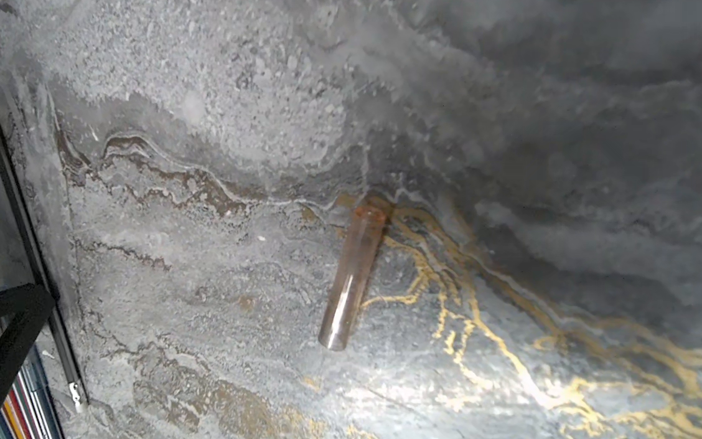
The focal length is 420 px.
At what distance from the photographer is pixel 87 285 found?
21.0 centimetres

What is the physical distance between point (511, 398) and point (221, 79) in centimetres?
13.6

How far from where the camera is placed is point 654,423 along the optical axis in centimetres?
11.5

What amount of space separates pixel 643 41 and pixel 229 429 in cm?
19.1

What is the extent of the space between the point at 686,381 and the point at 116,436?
26.6 centimetres

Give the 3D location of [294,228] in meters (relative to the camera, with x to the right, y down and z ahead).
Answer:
(-0.021, 0.003, 0.148)

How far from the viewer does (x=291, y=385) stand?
0.533 feet

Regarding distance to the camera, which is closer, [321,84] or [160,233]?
[321,84]

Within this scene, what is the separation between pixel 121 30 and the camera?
0.540 feet

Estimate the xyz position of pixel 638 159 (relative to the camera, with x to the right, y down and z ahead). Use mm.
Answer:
(64, -12, 107)

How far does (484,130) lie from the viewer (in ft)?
0.39

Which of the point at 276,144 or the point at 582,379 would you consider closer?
the point at 582,379

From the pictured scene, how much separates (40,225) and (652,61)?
0.27m

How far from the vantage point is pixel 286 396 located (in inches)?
6.48

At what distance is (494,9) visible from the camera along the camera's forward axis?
113mm

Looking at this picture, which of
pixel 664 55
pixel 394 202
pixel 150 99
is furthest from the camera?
pixel 150 99

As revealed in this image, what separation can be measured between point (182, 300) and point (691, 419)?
0.567ft

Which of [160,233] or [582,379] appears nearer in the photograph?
[582,379]

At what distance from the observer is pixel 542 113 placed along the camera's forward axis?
0.370 ft

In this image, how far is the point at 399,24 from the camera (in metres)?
0.12

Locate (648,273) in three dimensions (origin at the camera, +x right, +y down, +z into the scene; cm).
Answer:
(6.9, 1.2, 11.0)

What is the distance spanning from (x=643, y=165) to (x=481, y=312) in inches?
1.98

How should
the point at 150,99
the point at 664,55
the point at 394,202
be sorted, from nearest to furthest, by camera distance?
the point at 664,55 → the point at 394,202 → the point at 150,99
